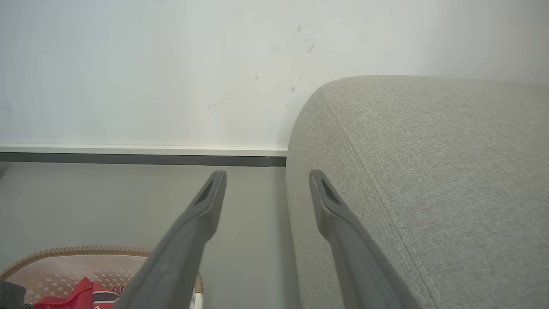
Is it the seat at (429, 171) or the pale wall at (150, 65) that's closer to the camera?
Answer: The seat.
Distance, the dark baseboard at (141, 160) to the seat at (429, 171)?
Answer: 26.5 in.
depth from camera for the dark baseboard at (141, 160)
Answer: 23.5 in.
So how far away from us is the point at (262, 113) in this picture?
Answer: 20.6 in.
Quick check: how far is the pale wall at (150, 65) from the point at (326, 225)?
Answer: 20.6 in.
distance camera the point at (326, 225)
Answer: 3.3 in.
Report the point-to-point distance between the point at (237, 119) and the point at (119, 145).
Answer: 13.5 in.
